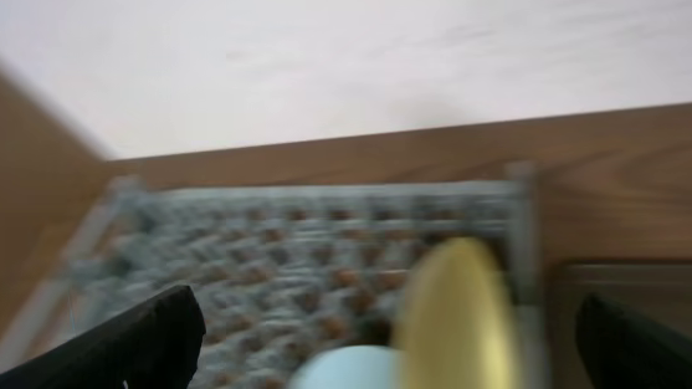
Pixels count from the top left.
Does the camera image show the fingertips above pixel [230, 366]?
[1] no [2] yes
[2]

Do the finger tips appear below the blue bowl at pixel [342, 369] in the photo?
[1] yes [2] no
[2]

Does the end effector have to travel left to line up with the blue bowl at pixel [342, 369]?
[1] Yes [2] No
[1]

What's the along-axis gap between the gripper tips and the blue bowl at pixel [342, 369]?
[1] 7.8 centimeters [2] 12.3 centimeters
[2]

